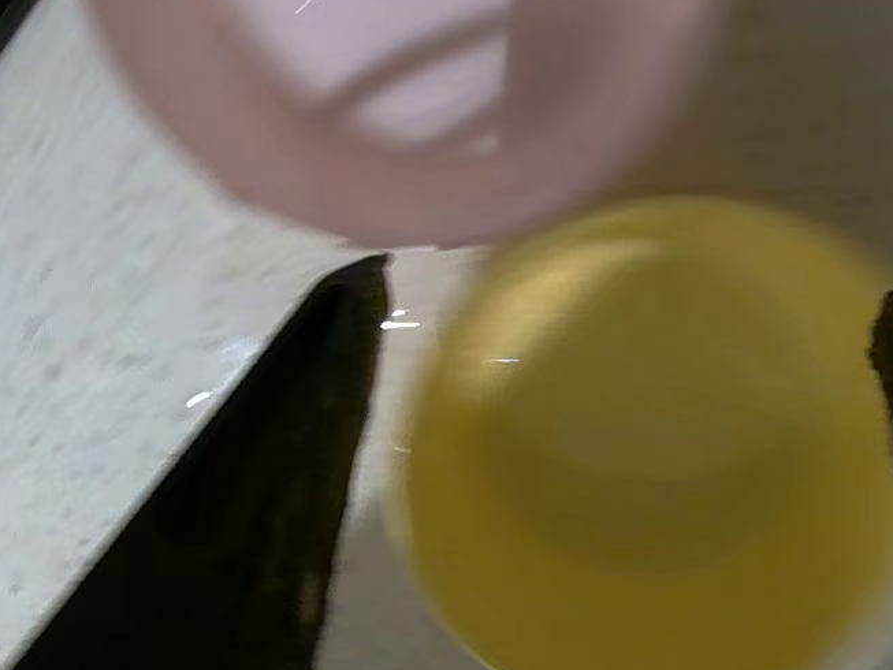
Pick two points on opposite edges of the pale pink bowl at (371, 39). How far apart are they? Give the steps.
Real size ≈ 13.6 cm
Endpoints: (103, 39), (710, 39)
Apparent size = 710 - 103 = 607 px
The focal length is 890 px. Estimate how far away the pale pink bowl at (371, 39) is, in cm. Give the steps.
Distance from the camera = focal length · real size / apparent size = 890 · 13.6 / 607 = 19.9 cm
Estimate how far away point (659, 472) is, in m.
0.24
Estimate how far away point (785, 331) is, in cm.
22.4
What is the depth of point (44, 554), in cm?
23.8
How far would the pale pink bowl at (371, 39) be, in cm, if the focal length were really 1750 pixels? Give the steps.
Distance from the camera = focal length · real size / apparent size = 1750 · 13.6 / 607 = 39.2 cm
